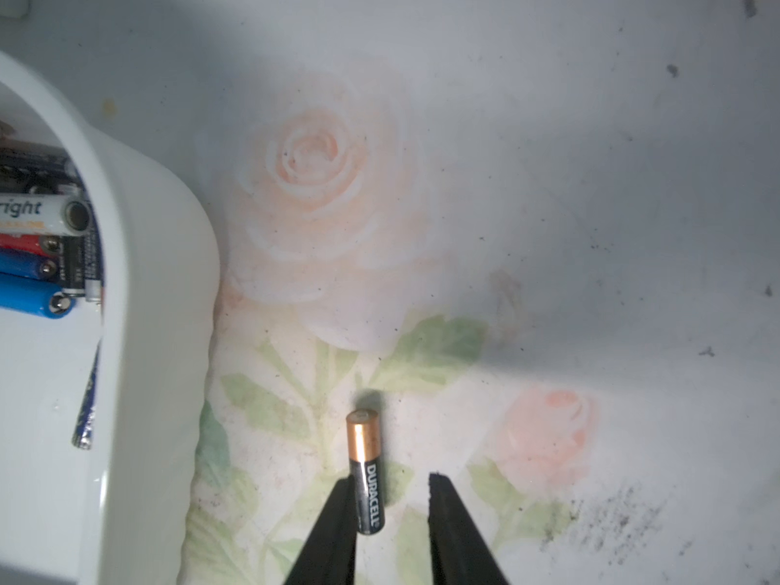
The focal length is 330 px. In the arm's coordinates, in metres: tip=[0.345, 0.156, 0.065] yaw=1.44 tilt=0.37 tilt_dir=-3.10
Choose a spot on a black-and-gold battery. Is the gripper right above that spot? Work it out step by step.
Black-and-gold battery: pixel (365, 449)
Spot straight below the gripper: (391, 409)
Gap right in the picture: about -0.011 m
Gap up in the picture: about -0.011 m
Picture right, in the arm's axes = (cos(yaw), sin(yaw)) = (cos(1.44), sin(1.44)) = (0.130, 0.991)
Picture up, in the arm's axes = (-sin(yaw), cos(yaw)) = (-0.991, 0.130)
Move = gap right * picture right + gap up * picture up = -0.011 * (0.130, 0.991) + (-0.011) * (-0.991, 0.130) = (0.009, -0.012) m
Goal = tip + move = (0.345, 0.156) + (0.009, -0.012) = (0.354, 0.144) m
Distance to move = sqrt(0.009^2 + (-0.012)^2) = 0.015 m
Lined up (within 0.02 m)? 0.015 < 0.02, so yes
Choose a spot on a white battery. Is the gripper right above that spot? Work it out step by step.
White battery: pixel (14, 210)
Spot straight below the gripper: (391, 409)
Gap right in the picture: about -0.138 m
Gap up in the picture: about 0.077 m
Picture right, in the arm's axes = (cos(yaw), sin(yaw)) = (cos(1.44), sin(1.44)) = (0.130, 0.991)
Picture up, in the arm's axes = (-sin(yaw), cos(yaw)) = (-0.991, 0.130)
Move = gap right * picture right + gap up * picture up = -0.138 * (0.130, 0.991) + 0.077 * (-0.991, 0.130) = (-0.094, -0.127) m
Goal = tip + move = (0.345, 0.156) + (-0.094, -0.127) = (0.251, 0.029) m
Distance to move = sqrt((-0.094)^2 + (-0.127)^2) = 0.158 m
Lined up (within 0.02 m)? 0.158 >= 0.02, so no
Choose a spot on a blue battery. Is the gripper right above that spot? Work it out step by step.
Blue battery: pixel (33, 291)
Spot straight below the gripper: (391, 409)
Gap right in the picture: about -0.148 m
Gap up in the picture: about 0.048 m
Picture right, in the arm's axes = (cos(yaw), sin(yaw)) = (cos(1.44), sin(1.44)) = (0.130, 0.991)
Picture up, in the arm's axes = (-sin(yaw), cos(yaw)) = (-0.991, 0.130)
Move = gap right * picture right + gap up * picture up = -0.148 * (0.130, 0.991) + 0.048 * (-0.991, 0.130) = (-0.067, -0.140) m
Goal = tip + move = (0.345, 0.156) + (-0.067, -0.140) = (0.278, 0.016) m
Distance to move = sqrt((-0.067)^2 + (-0.140)^2) = 0.155 m
Lined up (within 0.02 m)? 0.155 >= 0.02, so no
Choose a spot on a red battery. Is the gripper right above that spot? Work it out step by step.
Red battery: pixel (40, 244)
Spot straight below the gripper: (391, 409)
Gap right in the picture: about -0.144 m
Gap up in the picture: about 0.066 m
Picture right, in the arm's axes = (cos(yaw), sin(yaw)) = (cos(1.44), sin(1.44)) = (0.130, 0.991)
Picture up, in the arm's axes = (-sin(yaw), cos(yaw)) = (-0.991, 0.130)
Move = gap right * picture right + gap up * picture up = -0.144 * (0.130, 0.991) + 0.066 * (-0.991, 0.130) = (-0.084, -0.134) m
Goal = tip + move = (0.345, 0.156) + (-0.084, -0.134) = (0.261, 0.022) m
Distance to move = sqrt((-0.084)^2 + (-0.134)^2) = 0.158 m
Lined up (within 0.02 m)? 0.158 >= 0.02, so no
